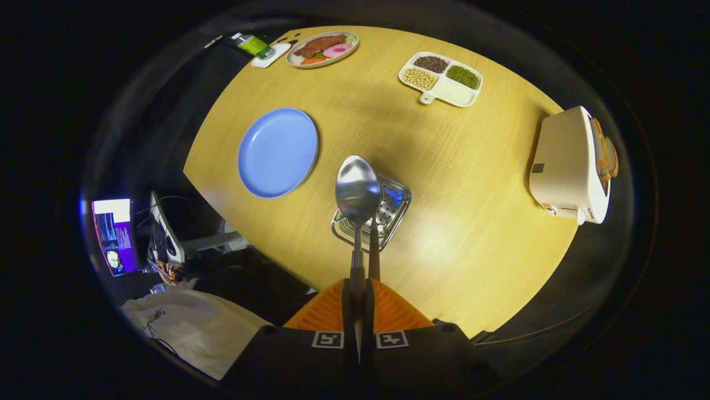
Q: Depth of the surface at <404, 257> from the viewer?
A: Approx. 30.4 centimeters
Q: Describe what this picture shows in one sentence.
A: A gripper with orange fingers holds a metal spoon over a wooden table with a blue plate, a plate of food, a sectioned white dish of beans or grains, a small metal tray and a white toaster.
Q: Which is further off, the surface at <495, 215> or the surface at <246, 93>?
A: The surface at <246, 93>
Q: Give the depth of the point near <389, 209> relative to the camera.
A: Approx. 21.7 centimeters
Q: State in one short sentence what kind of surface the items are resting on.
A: They are resting on a light wood-coloured table.
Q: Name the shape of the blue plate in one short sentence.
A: The blue plate is round, though the lens makes it look oval.
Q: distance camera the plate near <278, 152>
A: Approx. 35.5 centimeters
